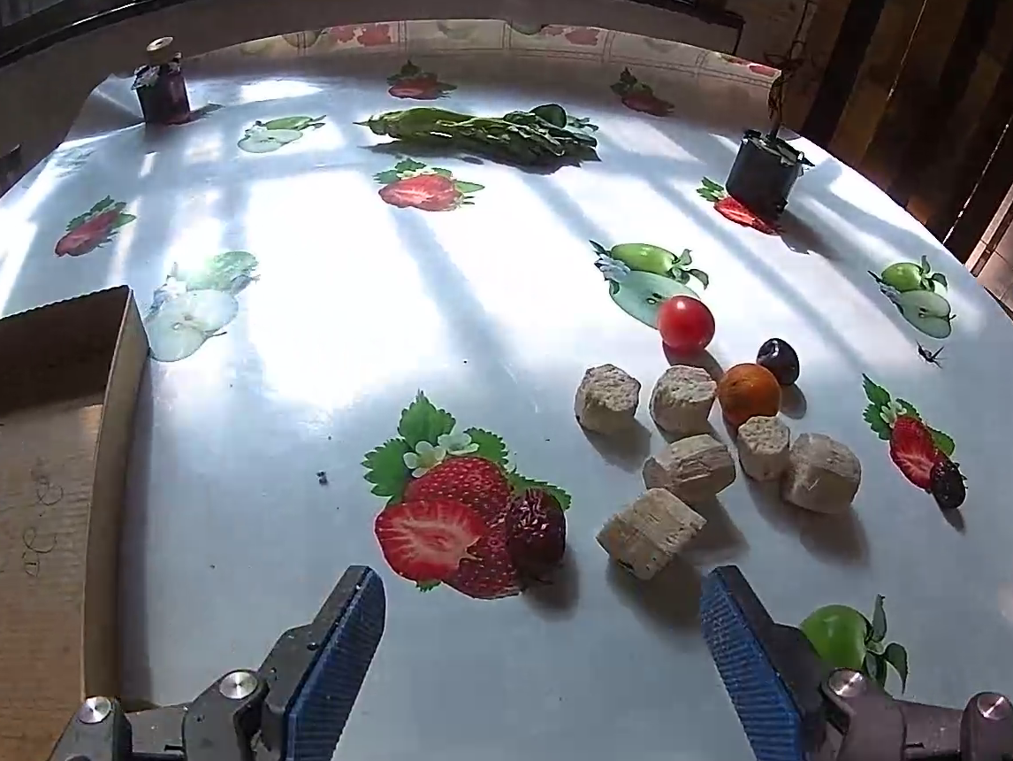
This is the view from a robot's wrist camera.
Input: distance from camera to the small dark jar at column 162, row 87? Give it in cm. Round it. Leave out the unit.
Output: 37
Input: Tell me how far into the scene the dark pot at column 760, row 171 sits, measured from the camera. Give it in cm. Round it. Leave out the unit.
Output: 38
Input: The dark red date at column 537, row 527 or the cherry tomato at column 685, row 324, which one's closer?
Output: dark red date
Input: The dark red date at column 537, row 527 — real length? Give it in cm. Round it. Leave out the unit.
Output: 3
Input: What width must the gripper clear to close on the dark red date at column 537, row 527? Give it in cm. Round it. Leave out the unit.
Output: 2
